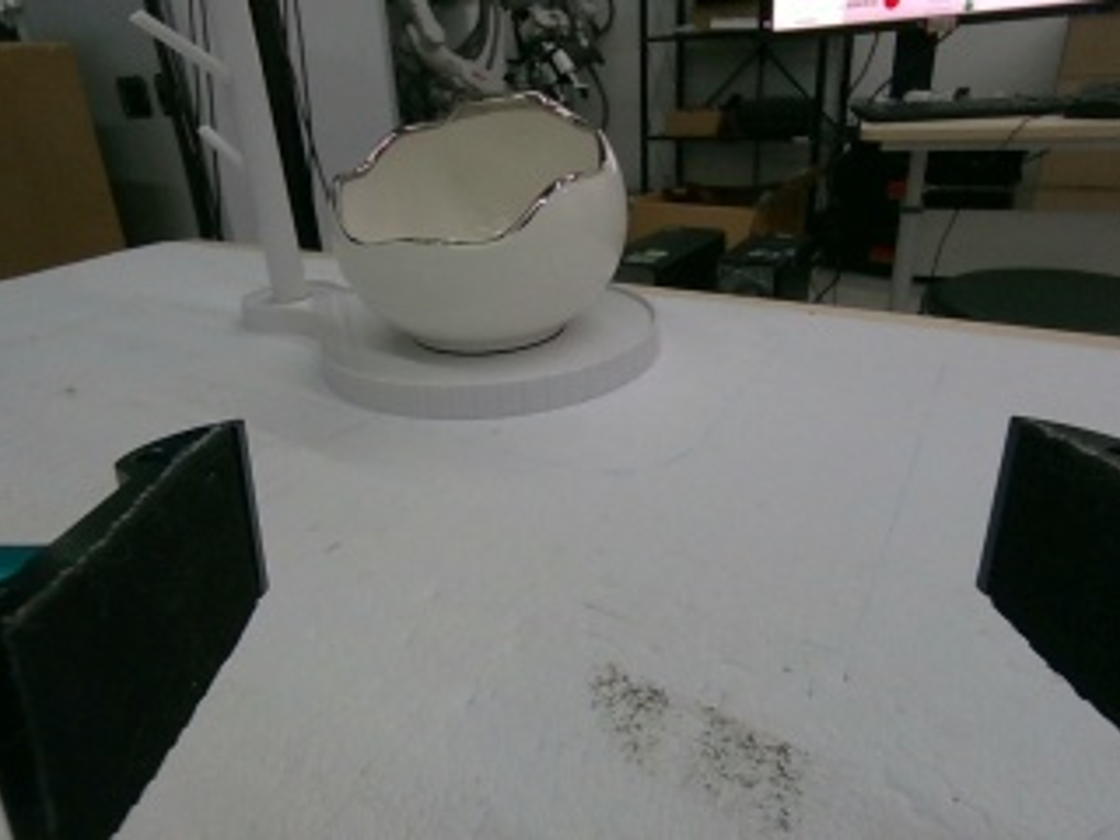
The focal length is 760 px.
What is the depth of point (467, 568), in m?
0.22
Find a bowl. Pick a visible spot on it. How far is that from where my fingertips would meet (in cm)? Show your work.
Where the fingertips would meet: at (598, 477), depth ~ 11.2 cm
Bowl: at (481, 208), depth ~ 38.8 cm
Forward = object depth - fingertip depth = 38.8 - 11.2 = 27.6 cm
Right of the fingertips ~ -3.7 cm
Down from the fingertips ~ -11.7 cm
Straight-line distance = sqrt(forward**2 + right**2 + down**2) = sqrt(27.6**2 + (-3.7)**2 + (-11.7)**2) = 30.2 cm
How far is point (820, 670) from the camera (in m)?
0.18
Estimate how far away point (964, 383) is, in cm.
31.5
